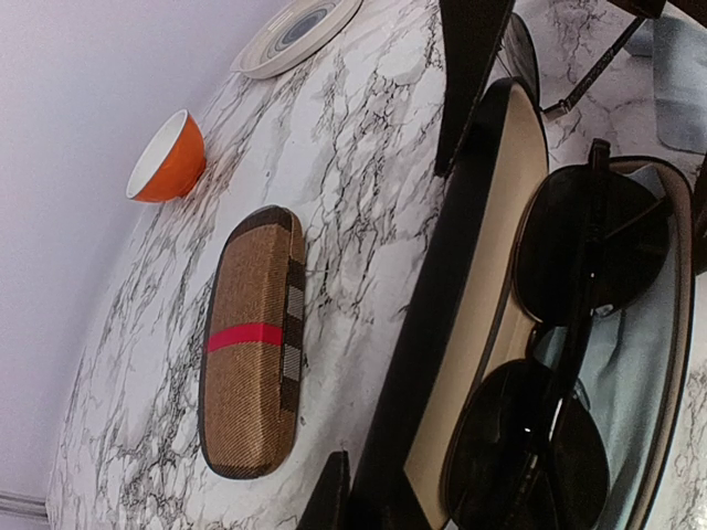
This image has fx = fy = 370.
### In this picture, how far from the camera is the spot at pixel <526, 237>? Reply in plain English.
As far as I can tell, the spot at pixel <526, 237> is 0.12 meters from the camera.

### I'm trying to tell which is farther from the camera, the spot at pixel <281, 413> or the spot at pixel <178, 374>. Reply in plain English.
Of the pair the spot at pixel <281, 413> and the spot at pixel <178, 374>, the one farther out is the spot at pixel <178, 374>.

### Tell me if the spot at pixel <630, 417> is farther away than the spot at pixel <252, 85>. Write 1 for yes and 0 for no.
0

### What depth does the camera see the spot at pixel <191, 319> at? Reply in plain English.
The z-distance from the camera to the spot at pixel <191, 319> is 0.28 meters.

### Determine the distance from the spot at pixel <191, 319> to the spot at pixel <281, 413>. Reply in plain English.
The straight-line distance between the spot at pixel <191, 319> and the spot at pixel <281, 413> is 0.15 meters.

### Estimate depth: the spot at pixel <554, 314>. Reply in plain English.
The scene depth at the spot at pixel <554, 314> is 0.11 meters.

